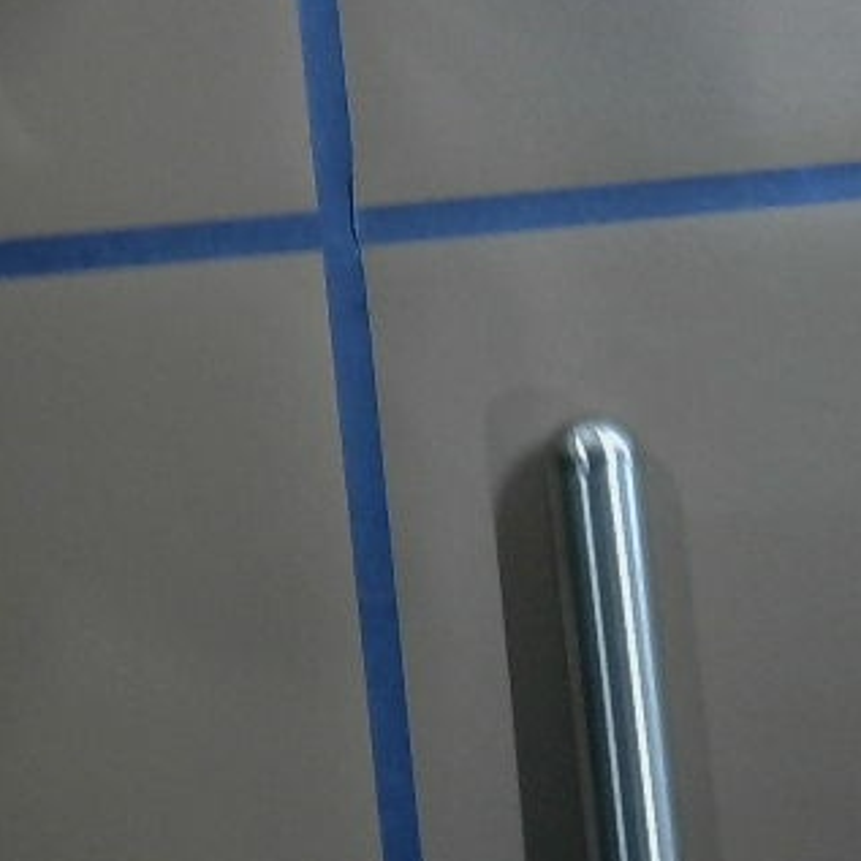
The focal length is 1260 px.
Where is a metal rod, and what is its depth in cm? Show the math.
Location: (598, 460)
Edges: (589, 720), (665, 713)
Apparent size = √((665 − 589)² + (720 − 713)²) = 76 px
Actual size ≈ 1.9 cm
Distance = focal length × actual size ÷ apparent size = 1260 × 1.9 ÷ 76 = 31.5 cm
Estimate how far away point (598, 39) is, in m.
0.32
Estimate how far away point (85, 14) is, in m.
0.31
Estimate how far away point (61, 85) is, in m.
0.31
